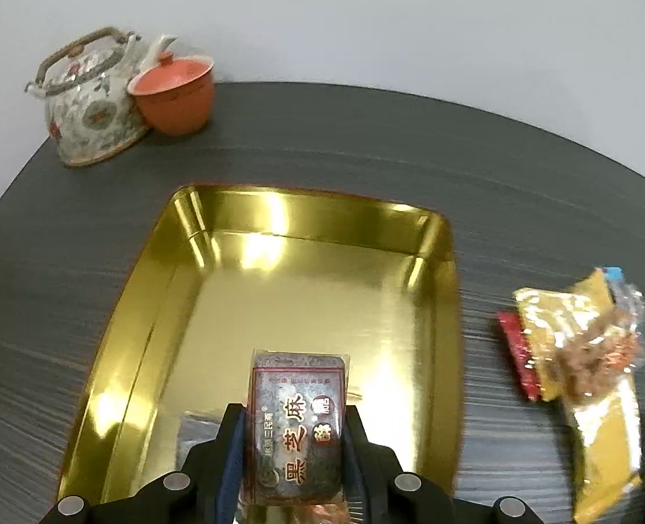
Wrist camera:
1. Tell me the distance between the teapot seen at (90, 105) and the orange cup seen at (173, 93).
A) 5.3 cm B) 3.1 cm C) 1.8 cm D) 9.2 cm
D)
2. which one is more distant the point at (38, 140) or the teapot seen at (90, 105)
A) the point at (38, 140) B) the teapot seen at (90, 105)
A)
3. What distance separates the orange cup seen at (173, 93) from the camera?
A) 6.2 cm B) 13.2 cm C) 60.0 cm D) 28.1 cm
D)
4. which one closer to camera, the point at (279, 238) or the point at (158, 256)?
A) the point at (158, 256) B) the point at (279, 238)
A)
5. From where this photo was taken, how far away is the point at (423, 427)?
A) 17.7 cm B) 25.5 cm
A)
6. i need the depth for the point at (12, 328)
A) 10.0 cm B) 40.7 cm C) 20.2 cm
C)
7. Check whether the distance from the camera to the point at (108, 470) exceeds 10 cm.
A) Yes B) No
A)
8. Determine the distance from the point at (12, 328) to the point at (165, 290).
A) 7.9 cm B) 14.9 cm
B)
